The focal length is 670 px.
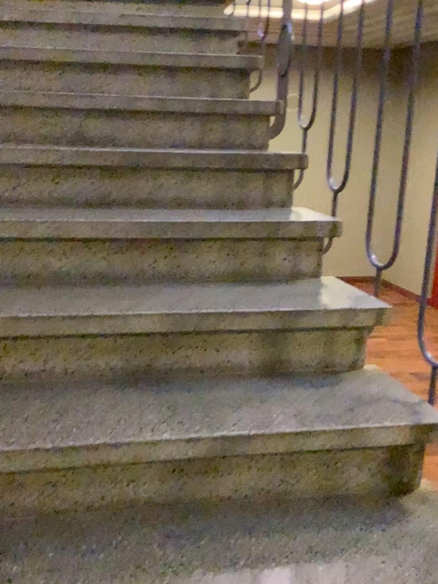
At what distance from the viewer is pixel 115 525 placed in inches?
48.5

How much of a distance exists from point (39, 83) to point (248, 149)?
2.54ft

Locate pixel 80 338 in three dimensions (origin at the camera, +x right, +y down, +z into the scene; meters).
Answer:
(-0.32, 0.11, 1.54)

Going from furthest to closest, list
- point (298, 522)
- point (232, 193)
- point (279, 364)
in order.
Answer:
point (232, 193), point (279, 364), point (298, 522)

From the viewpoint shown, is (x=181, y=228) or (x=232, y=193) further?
(x=232, y=193)

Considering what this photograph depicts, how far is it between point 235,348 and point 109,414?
1.28ft

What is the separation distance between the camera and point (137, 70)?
2.54 metres

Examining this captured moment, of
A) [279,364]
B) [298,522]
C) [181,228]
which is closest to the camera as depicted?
[298,522]

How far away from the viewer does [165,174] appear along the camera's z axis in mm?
2106

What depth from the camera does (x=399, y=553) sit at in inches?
47.4

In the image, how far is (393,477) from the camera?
142 cm

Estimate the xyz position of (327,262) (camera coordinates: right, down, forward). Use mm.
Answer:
(315, -84, 1979)

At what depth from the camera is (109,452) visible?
1.26 m

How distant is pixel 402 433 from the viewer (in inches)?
53.7

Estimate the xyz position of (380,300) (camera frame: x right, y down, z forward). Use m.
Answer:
(0.41, 0.02, 1.74)

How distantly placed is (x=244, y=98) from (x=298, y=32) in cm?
29

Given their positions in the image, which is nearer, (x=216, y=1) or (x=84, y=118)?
(x=84, y=118)

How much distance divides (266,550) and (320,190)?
47.8 inches

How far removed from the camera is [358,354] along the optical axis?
1667 mm

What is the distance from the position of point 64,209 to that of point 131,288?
36 cm

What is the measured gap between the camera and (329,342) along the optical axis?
165 centimetres

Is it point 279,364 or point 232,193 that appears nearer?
point 279,364

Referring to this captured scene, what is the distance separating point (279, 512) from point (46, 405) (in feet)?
1.70
